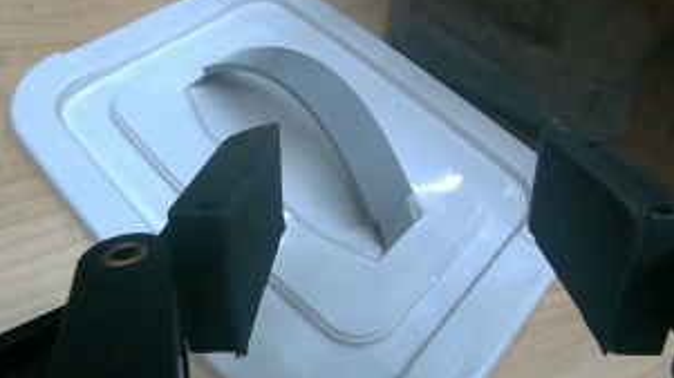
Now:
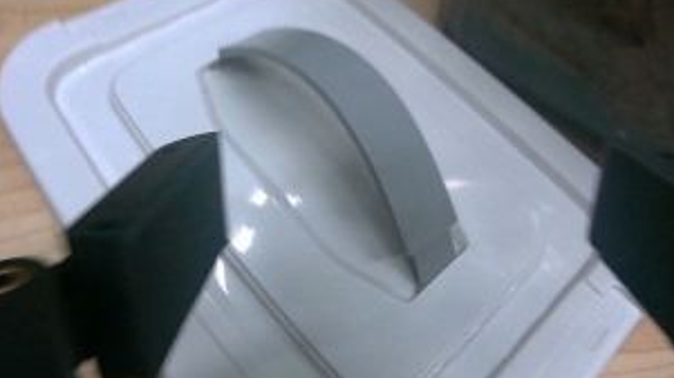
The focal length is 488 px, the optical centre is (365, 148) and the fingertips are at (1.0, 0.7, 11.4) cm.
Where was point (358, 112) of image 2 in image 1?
[326, 107]
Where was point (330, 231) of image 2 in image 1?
[308, 210]
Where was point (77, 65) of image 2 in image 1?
[79, 90]
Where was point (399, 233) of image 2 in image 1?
[366, 204]
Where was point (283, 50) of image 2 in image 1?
[261, 64]
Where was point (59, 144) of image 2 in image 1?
[72, 155]
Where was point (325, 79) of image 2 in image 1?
[298, 83]
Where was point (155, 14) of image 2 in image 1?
[144, 43]
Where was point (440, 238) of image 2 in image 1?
[399, 206]
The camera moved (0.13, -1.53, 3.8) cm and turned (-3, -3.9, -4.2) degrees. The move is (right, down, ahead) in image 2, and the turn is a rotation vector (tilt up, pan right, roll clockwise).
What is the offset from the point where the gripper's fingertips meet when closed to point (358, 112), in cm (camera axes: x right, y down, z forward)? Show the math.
In image 1: (326, 107)
Lens distortion: small
Corrected for the turn = (326, 107) rotated by (3, 3.9, 4.2) degrees = (363, 80)
Parallax in y = 80 − 112 = -32 px
Pixels from centre = 80 − 148 = -68 px
Depth = (focal length × move down − pixels from centre × move ahead) ÷ parallax = (488 × (-1.53) − (-68) × 3.8) ÷ (-32) = (-746.64 − (-258.4)) ÷ (-32) = -488.24 ÷ (-32) = 15.3 cm
Right of the camera = (x − centre x) × depth ÷ focal length = (358 − 365) × 15.3 ÷ 488 = -0.2 cm
Down from the camera = (y − centre y) × depth ÷ focal length = (112 − 148) × 15.3 ÷ 488 = -1.1 cm
Offset = (right, down, depth) − fingertips = (-0.2, -1.1, 15.3) − (1.0, 0.7, 11.4) = (-1.2, -1.8, 3.9) cm
Is that point where the fingertips would close? no
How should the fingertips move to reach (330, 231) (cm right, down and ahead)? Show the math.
In image 1: (308, 210)
Lens distortion: small
Corrected for the turn = (308, 210) rotated by (3, 3.9, 4.2) degrees = (338, 181)
Parallax in y = 181 − 231 = -50 px
Pixels from centre = 181 − 148 = 33 px
Depth = (focal length × move down − pixels from centre × move ahead) ÷ parallax = (488 × (-1.53) − 33 × 3.8) ÷ (-50) = (-746.64 − 125.4) ÷ (-50) = -872.04 ÷ (-50) = 17.4 cm
Right of the camera = (x − centre x) × depth ÷ focal length = (330 − 365) × 17.4 ÷ 488 = -1.2 cm
Down from the camera = (y − centre y) × depth ÷ focal length = (231 − 148) × 17.4 ÷ 488 = 3.0 cm
Offset = (right, down, depth) − fingertips = (-1.2, 3.0, 17.4) − (1.0, 0.7, 11.4) = (-2.2, 2.3, 6.0) cm
Is that point where the fingertips would close? no
